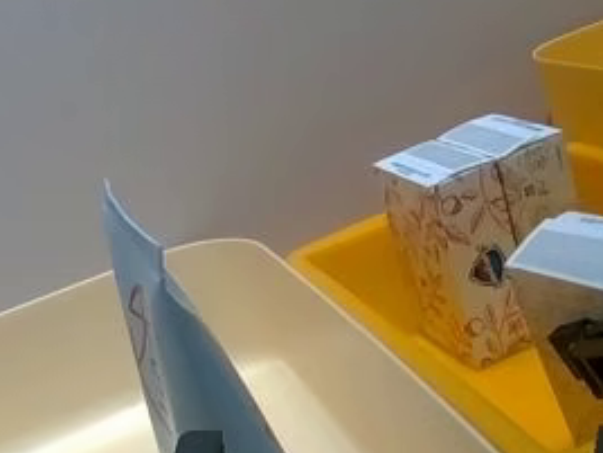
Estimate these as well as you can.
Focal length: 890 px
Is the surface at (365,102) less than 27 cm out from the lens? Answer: No.
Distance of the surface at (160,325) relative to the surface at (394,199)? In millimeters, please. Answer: 267 mm.
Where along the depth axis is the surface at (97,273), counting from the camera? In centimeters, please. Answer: 48.0 cm.
